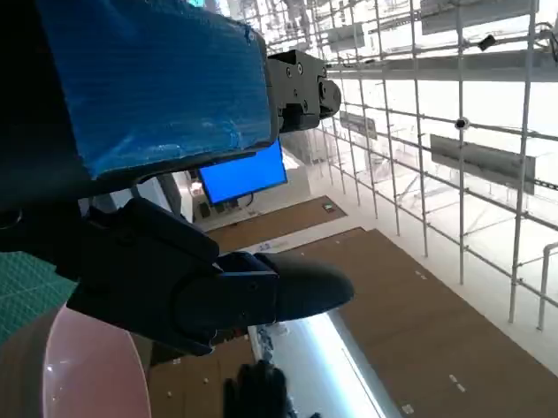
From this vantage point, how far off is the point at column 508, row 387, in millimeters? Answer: Approximately 2069 mm.
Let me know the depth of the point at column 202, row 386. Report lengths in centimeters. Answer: I'd say 244.8 cm.
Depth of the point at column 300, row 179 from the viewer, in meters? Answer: 5.386 m from the camera.
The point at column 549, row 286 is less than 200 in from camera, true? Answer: yes
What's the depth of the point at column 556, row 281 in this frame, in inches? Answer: About 100.1 in.
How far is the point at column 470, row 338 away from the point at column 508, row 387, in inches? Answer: About 15.4 in.
